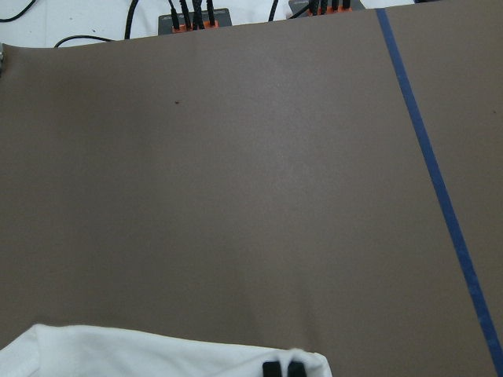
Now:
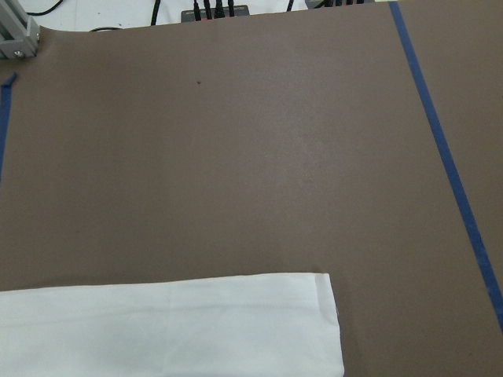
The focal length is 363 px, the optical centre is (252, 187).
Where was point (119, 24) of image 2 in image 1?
[93, 31]
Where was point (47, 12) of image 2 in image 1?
[16, 18]
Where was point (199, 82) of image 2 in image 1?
[177, 102]
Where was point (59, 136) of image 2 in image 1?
[29, 165]
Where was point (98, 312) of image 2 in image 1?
[77, 358]
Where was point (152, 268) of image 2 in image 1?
[132, 308]
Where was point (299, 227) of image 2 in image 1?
[286, 259]
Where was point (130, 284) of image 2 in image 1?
[110, 327]
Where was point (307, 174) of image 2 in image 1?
[293, 201]
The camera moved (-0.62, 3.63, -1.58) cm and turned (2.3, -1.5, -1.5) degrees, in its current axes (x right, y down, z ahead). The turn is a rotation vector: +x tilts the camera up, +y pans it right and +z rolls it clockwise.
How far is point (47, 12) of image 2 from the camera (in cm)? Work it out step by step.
Same point in image 1: (16, 18)
Lens distortion: small
Without the rotation = (16, 18) rotated by (-2.3, 1.5, 1.5) degrees = (37, 32)
Shift in y = 32 - 12 = 20 px
Pixels from centre = 32 - 187 = -155 px
Depth = (focal length * move down - pixels from centre * move ahead) / shift = (363 * 3.63 - (-155) * (-1.58)) / 20 = (1317.69 - 244.9) / 20 = 1072.79 / 20 = 53.6 cm
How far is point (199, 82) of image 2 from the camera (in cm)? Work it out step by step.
Same point in image 1: (177, 102)
Lens distortion: small
Without the rotation = (177, 102) rotated by (-2.3, 1.5, 1.5) degrees = (189, 116)
Shift in y = 116 - 82 = 34 px
Pixels from centre = 116 - 187 = -71 px
Depth = (focal length * move down - pixels from centre * move ahead) / shift = (363 * 3.63 - (-71) * (-1.58)) / 34 = (1317.69 - 112.18) / 34 = 1205.51 / 34 = 35.5 cm
